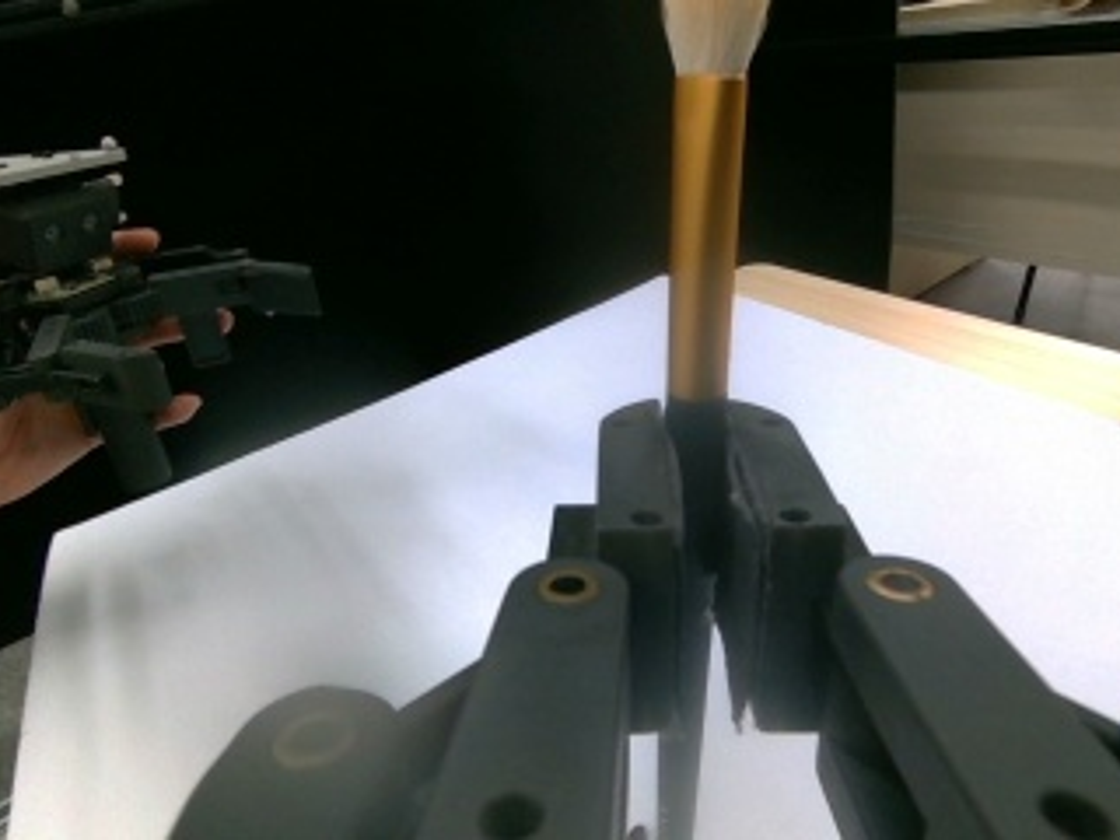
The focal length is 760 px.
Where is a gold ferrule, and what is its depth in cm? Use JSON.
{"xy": [705, 96], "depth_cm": 7.1}
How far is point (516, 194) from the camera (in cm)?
112.3
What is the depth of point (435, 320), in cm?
110.8
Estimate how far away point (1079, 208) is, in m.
1.416
